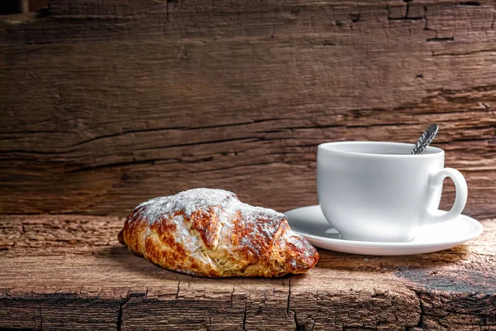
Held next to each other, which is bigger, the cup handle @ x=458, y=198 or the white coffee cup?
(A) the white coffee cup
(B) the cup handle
(A)
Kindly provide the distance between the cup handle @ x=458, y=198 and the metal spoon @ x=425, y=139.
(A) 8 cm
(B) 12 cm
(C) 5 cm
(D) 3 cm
(A)
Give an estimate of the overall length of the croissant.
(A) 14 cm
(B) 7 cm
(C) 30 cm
(A)
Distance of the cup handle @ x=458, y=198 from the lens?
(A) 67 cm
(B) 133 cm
(A)
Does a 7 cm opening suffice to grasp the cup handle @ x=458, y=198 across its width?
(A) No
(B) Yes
(B)
